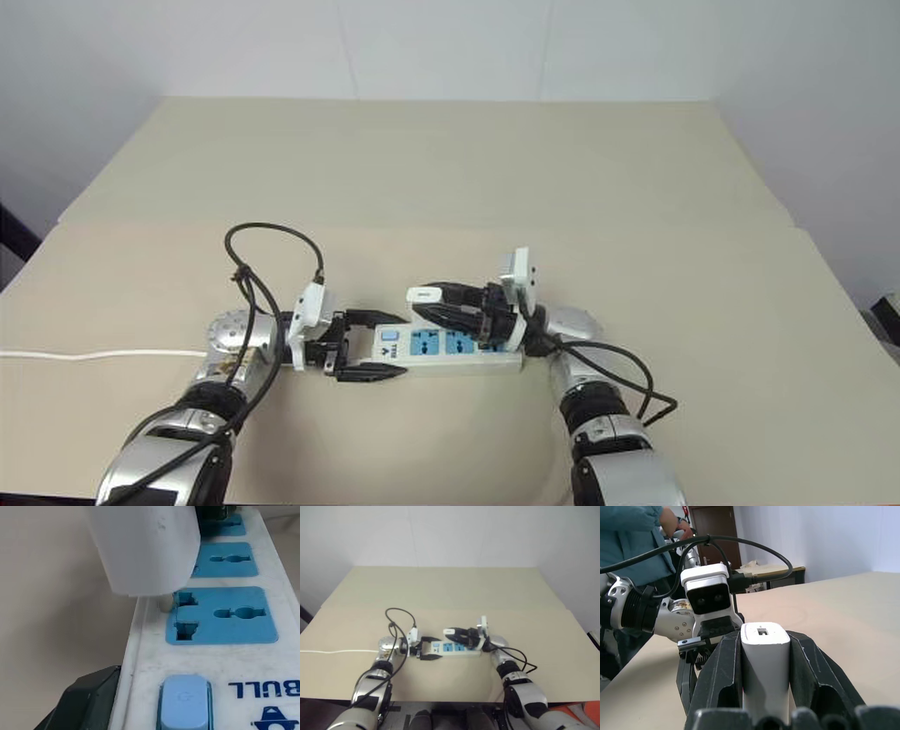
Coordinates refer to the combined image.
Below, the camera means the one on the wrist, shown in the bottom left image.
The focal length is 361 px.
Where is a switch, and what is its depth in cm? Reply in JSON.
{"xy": [183, 708], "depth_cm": 8.1}
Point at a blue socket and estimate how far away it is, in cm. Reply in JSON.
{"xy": [225, 615], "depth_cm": 12.2}
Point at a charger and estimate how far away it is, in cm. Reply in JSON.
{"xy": [137, 507], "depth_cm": 8.2}
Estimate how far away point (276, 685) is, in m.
0.092
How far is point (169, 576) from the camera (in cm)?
10.3
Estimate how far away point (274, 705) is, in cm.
8.7
